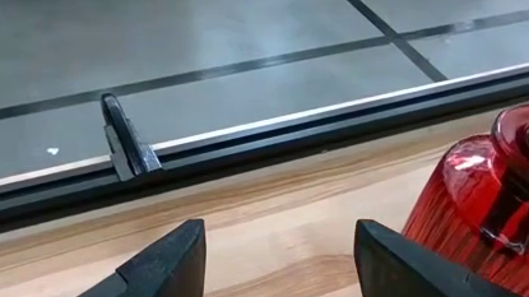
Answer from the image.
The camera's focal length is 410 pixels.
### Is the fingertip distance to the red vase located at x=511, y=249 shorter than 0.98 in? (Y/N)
N

